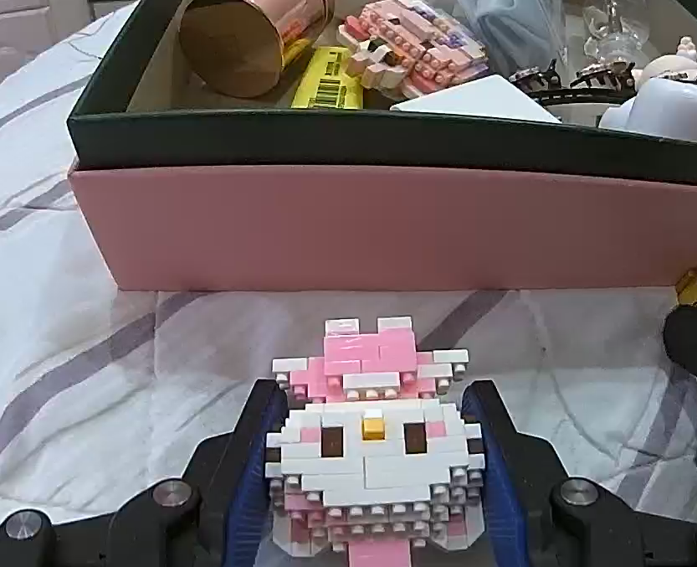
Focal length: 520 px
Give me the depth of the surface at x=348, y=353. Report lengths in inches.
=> 4.4 inches
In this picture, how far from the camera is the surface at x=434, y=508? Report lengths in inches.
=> 3.6 inches
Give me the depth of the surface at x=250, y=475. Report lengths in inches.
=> 3.4 inches
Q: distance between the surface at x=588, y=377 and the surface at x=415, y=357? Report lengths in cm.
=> 5.8 centimetres
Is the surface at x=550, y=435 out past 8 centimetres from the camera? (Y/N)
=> Y
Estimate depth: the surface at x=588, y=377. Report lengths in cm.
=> 13.1 centimetres
